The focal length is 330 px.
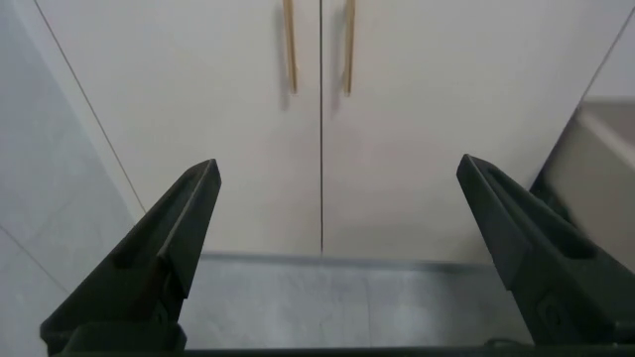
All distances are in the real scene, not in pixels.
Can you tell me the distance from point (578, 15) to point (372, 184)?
38.3 centimetres

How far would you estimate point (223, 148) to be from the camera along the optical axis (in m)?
0.56

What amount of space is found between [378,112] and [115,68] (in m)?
0.41

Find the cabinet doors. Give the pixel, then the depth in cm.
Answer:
(417, 149), 54.8 cm

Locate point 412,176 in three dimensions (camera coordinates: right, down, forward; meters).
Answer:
(0.177, -0.011, 0.587)

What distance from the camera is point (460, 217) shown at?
656 mm

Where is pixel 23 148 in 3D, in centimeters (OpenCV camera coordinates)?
(-42.2, -4.8, 44.4)

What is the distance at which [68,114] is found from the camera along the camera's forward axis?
0.51m

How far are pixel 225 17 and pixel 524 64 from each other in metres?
0.43

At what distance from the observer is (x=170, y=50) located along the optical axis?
450 millimetres

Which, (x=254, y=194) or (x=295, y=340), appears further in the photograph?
(x=295, y=340)

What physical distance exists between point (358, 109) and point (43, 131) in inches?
19.16

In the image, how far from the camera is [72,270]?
1.762 feet

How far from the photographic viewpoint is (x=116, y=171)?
600 millimetres

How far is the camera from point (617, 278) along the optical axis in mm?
68

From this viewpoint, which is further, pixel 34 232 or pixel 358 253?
pixel 358 253

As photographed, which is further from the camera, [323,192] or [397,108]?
[323,192]

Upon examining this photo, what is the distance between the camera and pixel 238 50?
1.469 feet
